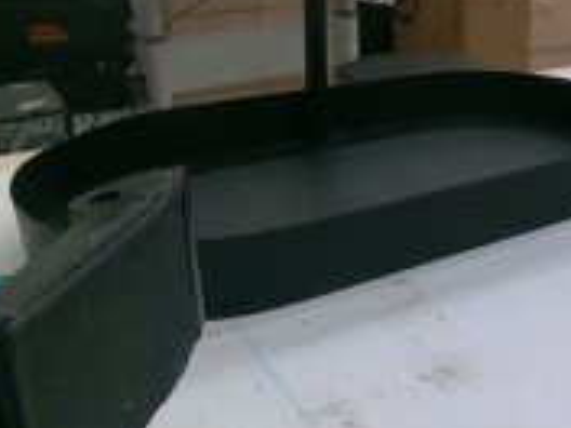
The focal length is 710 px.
### Would you say the tray at pixel (x=326, y=179) sits under 20cm away from the camera? Format: JSON
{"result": false}

### Let me know the depth of point (x=429, y=43). Measure in centimeters. Format: JSON
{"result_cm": 222.5}

### Depth of point (x=280, y=358) from the viewer (centimeters)? Format: JSON
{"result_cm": 22.7}

### So how far away from us is point (x=472, y=264) in this picture (centimeters)? Format: JSON
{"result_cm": 26.9}

### Say the depth of point (x=63, y=170). Measure in centimeters. Format: JSON
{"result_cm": 33.9}

